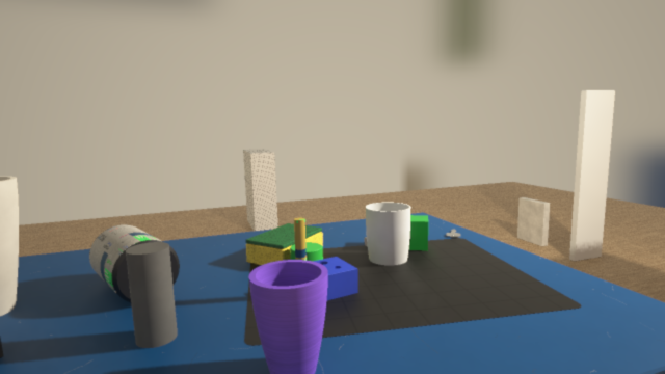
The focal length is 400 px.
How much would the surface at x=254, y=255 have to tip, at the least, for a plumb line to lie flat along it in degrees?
0 degrees.
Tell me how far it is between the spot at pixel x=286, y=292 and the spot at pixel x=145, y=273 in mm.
150mm.
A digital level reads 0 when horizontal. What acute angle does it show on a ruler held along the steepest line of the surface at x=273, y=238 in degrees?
1 degree.
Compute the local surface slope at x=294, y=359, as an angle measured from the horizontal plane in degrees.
79 degrees.
